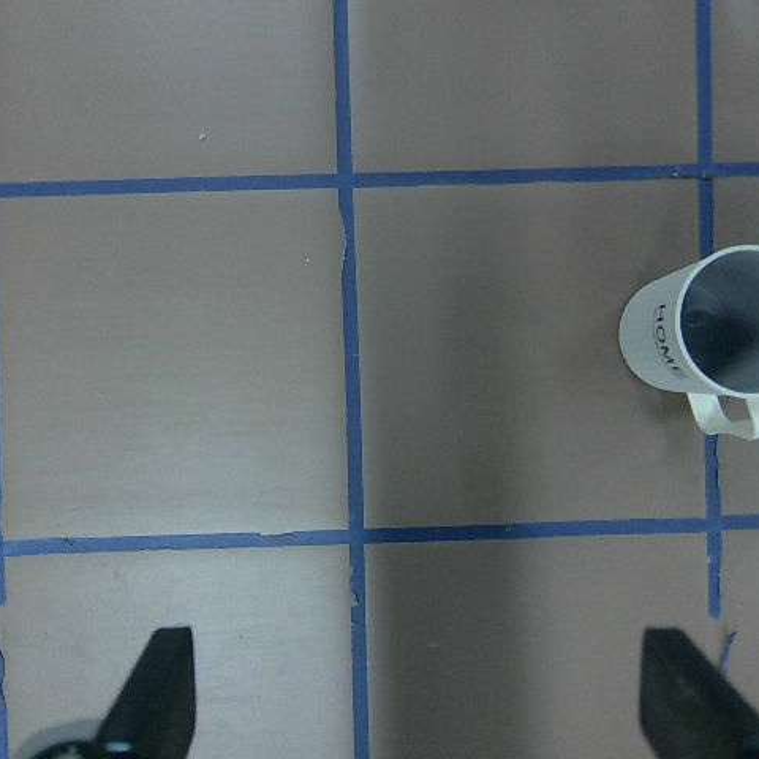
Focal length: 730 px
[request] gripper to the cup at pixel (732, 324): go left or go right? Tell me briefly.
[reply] For the cup at pixel (732, 324), it's right.
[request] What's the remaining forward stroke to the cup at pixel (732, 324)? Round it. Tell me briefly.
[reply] Close to 13 in.
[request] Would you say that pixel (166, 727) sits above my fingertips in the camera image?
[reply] No.
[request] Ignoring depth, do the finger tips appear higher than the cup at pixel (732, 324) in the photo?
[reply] No.
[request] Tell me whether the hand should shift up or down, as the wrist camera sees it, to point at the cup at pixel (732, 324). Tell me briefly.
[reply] Camera frame says up.
